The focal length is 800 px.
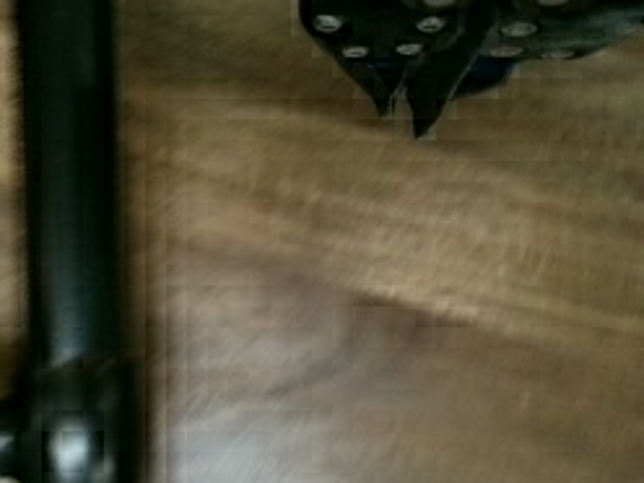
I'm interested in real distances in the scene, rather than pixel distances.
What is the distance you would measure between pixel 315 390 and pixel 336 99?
8.4 cm

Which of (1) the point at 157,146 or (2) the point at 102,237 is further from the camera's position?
(1) the point at 157,146

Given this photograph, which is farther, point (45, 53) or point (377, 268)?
point (377, 268)

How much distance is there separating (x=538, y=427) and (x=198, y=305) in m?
0.101

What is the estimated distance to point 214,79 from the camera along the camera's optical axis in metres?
0.233

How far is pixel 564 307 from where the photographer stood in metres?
0.235

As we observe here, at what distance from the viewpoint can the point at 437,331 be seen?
231 millimetres

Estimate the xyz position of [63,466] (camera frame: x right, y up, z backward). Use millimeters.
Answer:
(-49, -42, -147)

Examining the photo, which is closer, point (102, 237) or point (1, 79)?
point (102, 237)

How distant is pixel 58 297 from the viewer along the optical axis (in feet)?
0.506

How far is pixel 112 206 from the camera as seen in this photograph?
163 mm

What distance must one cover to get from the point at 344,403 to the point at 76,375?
0.306ft

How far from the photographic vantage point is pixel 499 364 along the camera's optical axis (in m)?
0.231

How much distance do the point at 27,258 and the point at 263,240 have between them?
84mm

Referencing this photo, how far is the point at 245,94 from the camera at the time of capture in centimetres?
23.4

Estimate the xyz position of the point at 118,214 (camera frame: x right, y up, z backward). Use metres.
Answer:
(-0.042, 0.006, -0.164)

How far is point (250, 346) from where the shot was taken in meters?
0.224

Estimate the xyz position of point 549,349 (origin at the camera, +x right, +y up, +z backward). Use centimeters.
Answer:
(6.4, -3.1, -23.3)

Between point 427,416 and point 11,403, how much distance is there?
11.9cm

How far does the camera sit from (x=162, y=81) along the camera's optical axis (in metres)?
0.232

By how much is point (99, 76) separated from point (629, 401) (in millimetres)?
169
